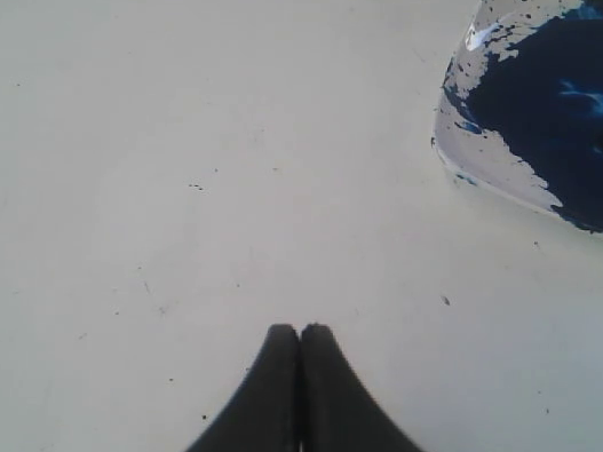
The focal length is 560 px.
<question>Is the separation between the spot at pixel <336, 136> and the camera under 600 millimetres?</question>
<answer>Yes.</answer>
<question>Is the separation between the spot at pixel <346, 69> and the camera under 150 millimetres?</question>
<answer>No.</answer>
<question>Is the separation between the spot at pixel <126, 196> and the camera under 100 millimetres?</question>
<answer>No.</answer>
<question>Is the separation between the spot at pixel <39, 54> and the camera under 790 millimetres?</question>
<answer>Yes.</answer>
